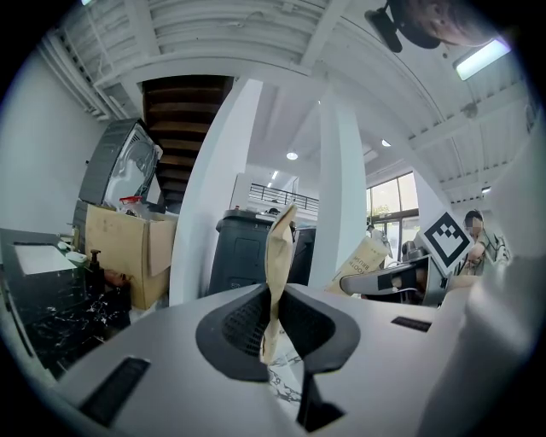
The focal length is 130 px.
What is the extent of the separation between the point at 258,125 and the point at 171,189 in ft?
13.386

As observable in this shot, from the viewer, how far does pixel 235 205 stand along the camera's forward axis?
2.082 metres

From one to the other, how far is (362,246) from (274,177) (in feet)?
21.608

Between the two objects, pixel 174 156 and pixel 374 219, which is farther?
pixel 374 219

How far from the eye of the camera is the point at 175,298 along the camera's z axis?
58.7 centimetres

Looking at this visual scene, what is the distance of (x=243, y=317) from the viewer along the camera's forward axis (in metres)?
0.069

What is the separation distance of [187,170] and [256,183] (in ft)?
15.307

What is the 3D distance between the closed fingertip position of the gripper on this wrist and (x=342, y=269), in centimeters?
13.3

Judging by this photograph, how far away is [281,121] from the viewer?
4.181 metres

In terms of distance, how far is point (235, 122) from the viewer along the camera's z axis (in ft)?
3.335

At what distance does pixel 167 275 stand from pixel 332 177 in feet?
3.859

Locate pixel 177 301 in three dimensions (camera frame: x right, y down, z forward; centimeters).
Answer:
(-56.0, 49.0, 58.9)

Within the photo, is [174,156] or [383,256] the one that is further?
[174,156]

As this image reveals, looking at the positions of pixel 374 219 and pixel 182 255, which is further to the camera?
pixel 374 219

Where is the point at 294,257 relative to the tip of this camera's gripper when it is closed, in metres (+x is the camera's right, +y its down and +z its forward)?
(0.224, 0.331, 1.162)

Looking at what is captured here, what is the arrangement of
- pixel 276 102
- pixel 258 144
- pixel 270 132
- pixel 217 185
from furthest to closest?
pixel 258 144 > pixel 270 132 > pixel 276 102 > pixel 217 185

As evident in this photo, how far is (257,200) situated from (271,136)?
306.6cm

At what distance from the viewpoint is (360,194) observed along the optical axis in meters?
0.675

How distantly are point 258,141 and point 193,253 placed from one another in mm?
5767

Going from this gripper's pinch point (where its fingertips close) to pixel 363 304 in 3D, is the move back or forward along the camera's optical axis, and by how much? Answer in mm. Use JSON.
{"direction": "back", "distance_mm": 52}

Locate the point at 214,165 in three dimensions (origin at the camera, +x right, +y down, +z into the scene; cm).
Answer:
(-40.2, -38.3, 82.1)

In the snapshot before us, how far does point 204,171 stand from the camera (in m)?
0.713

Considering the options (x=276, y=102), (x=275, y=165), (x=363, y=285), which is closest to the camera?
(x=363, y=285)

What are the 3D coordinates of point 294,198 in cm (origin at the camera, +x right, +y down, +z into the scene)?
(122.0, -113.9, 677.7)

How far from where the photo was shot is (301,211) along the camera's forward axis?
668.2 cm

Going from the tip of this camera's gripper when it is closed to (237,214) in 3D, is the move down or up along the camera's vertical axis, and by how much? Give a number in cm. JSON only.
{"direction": "up", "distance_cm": 8.4}

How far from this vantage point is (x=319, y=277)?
0.700 m
